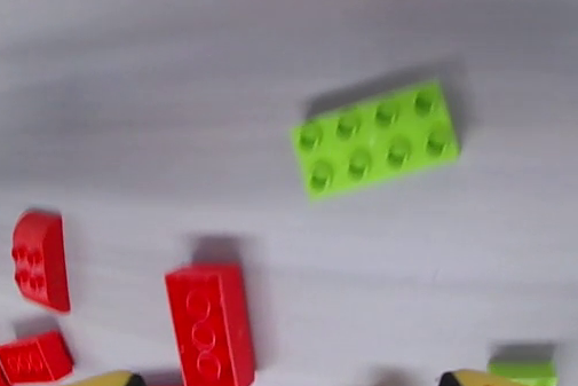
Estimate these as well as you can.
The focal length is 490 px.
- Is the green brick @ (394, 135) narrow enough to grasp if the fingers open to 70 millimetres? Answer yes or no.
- yes
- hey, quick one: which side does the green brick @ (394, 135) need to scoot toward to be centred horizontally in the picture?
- left
